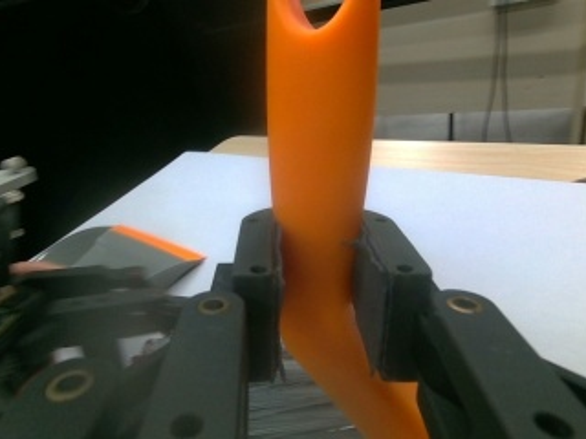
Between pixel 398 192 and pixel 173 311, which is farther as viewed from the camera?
pixel 398 192

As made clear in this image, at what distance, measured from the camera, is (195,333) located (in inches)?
2.43

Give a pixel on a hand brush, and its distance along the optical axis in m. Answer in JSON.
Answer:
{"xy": [317, 156], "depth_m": 0.079}

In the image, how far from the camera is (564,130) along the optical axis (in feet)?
4.302

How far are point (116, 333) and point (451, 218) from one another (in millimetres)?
275

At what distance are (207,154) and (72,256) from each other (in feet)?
0.837

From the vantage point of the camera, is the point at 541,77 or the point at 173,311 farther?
the point at 541,77

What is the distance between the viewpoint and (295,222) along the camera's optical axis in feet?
0.289

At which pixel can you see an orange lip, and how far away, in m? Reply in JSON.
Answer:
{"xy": [152, 242], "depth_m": 0.435}

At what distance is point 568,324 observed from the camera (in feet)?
0.774

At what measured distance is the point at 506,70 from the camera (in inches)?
49.82

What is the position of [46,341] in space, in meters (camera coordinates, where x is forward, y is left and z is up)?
(0.158, 0.101, -0.050)

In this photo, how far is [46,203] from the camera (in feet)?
3.007

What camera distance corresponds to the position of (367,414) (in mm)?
106

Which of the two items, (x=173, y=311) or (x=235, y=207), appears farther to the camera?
(x=235, y=207)

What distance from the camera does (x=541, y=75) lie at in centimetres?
122.9

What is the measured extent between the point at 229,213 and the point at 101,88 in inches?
32.02

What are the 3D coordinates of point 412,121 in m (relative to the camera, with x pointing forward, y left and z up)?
(1.771, -0.526, 0.432)

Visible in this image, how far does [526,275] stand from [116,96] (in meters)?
1.090
